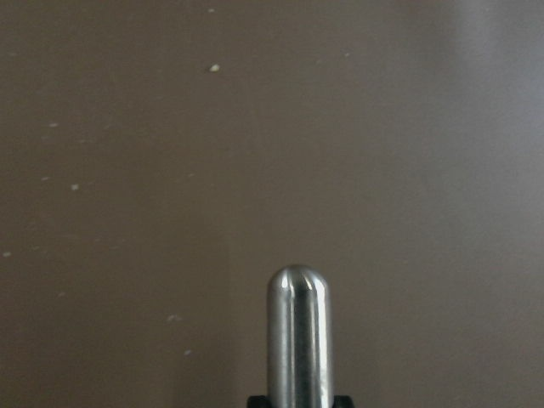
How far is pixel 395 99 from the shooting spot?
0.787ft

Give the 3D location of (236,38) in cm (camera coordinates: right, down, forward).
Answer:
(-2.0, -9.3, 21.9)

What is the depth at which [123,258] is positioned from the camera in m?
0.184

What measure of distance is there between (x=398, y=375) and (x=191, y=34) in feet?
0.699

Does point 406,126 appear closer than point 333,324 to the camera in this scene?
No

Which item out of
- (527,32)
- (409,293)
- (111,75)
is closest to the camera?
(111,75)

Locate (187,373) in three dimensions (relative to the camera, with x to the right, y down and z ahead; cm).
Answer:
(-3.9, 7.7, 18.3)

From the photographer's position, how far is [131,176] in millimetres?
191

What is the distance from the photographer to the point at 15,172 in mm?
178

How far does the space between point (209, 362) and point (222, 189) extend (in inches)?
3.31

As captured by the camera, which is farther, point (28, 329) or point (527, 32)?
point (527, 32)

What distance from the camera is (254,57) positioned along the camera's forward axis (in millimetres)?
220

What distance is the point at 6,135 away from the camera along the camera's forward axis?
0.180m

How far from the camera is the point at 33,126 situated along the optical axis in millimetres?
183

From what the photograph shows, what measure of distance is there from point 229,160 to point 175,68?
0.056 m

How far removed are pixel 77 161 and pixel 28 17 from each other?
0.250 feet

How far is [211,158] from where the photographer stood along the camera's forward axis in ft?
0.668

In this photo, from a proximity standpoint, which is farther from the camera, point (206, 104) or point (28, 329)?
point (206, 104)

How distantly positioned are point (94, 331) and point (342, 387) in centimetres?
12.3

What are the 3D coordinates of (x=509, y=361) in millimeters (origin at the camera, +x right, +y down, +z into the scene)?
(138, 91, 230)

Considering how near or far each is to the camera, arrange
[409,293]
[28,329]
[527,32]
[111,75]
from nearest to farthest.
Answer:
1. [28,329]
2. [111,75]
3. [409,293]
4. [527,32]

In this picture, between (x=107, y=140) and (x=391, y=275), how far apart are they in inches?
6.46

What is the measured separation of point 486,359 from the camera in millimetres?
226
